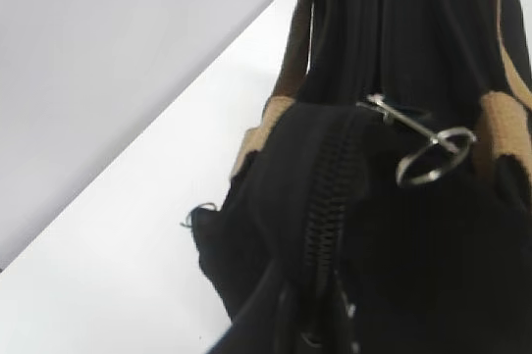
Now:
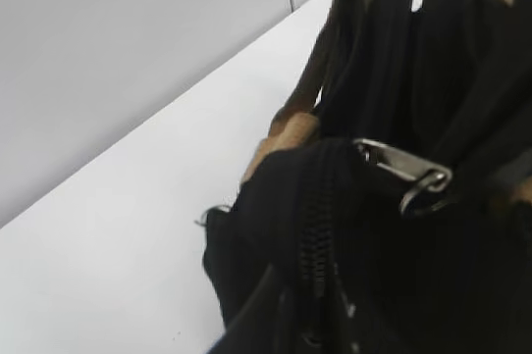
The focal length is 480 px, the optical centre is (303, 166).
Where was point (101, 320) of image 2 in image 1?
[106, 332]
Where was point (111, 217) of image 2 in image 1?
[107, 226]
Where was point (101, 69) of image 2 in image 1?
[80, 76]
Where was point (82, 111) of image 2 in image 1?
[66, 121]
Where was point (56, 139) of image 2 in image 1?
[43, 153]
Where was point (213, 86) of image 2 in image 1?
[197, 81]
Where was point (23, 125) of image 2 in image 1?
[6, 142]
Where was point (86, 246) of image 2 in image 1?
[85, 259]
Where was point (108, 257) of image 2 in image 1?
[107, 267]
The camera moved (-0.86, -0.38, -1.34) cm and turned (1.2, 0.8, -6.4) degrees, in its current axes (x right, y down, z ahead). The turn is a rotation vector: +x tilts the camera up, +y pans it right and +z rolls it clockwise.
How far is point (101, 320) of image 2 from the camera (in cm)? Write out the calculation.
Match in image 1: (106, 332)
Lens distortion: small
With the camera's turn undone = (106, 332) rotated by (-1.2, -0.8, 6.4) degrees = (79, 321)
Shift in x = 79 - 101 = -22 px
Pixels from centre = 79 - 303 = -224 px
Depth = (focal length * move right - pixels from centre * move ahead) / shift = (480 * (-0.86) - (-224) * (-1.34)) / (-22) = (-412.8 - 300.16) / (-22) = -712.96 / (-22) = 32.4 cm
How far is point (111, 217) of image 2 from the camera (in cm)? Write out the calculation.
Match in image 1: (107, 226)
Lens distortion: small
With the camera's turn undone = (107, 226) rotated by (-1.2, -0.8, 6.4) degrees = (93, 214)
Shift in x = 93 - 111 = -18 px
Pixels from centre = 93 - 303 = -210 px
Depth = (focal length * move right - pixels from centre * move ahead) / shift = (480 * (-0.86) - (-210) * (-1.34)) / (-18) = (-412.8 - 281.4) / (-18) = -694.2 / (-18) = 38.6 cm
